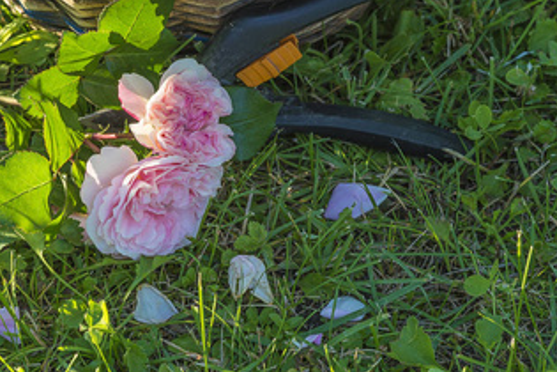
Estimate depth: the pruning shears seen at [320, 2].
61.0 cm

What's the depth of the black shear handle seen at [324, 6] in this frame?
61.0 cm

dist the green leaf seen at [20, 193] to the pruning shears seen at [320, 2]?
17.2 cm

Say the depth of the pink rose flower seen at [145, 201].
56.6 cm

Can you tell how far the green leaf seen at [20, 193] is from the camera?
57.8 cm

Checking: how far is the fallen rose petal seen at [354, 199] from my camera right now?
62.8 cm

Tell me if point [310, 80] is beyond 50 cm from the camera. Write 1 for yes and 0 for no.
1

